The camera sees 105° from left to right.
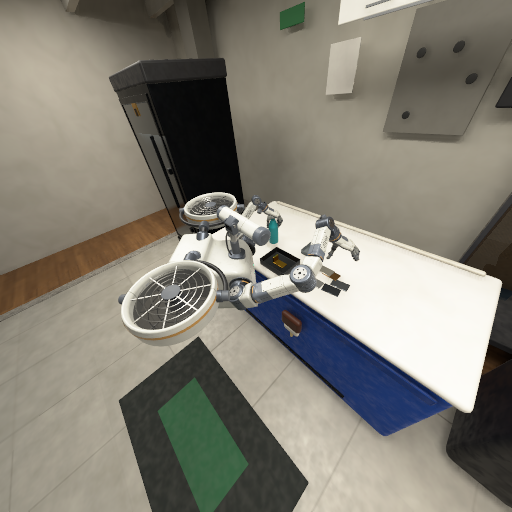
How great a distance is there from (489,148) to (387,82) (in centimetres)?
95.9

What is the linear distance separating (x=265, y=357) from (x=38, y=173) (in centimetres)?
417.8

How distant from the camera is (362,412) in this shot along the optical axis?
134.1 centimetres

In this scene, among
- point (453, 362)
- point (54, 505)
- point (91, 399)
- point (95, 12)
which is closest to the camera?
point (453, 362)

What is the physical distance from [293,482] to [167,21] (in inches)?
230.45

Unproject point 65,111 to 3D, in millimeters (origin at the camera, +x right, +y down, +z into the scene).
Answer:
(-2803, -2126, 2872)

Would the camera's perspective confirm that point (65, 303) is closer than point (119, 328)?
No

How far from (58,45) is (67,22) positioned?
1.019 ft

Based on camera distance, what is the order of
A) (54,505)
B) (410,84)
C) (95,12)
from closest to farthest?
(54,505) < (410,84) < (95,12)

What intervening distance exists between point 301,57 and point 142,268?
10.775 feet

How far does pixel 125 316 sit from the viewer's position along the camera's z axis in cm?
54.9

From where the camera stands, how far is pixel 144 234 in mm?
3654

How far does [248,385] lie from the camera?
163.8 cm

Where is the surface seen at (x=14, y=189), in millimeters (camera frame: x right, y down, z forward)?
(-3536, -974, 2857)

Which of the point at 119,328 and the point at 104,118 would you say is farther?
the point at 104,118

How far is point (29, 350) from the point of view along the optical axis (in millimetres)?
2084

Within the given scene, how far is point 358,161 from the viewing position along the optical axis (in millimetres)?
2177

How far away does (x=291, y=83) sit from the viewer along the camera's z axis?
2279 mm

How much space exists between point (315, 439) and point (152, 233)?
3.70m

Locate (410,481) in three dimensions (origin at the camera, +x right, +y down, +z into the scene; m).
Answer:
(0.930, 1.357, 1.174)

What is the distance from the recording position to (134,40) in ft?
9.96

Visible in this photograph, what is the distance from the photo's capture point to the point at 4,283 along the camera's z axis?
116.70 inches

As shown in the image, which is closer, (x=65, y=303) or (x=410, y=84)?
(x=410, y=84)
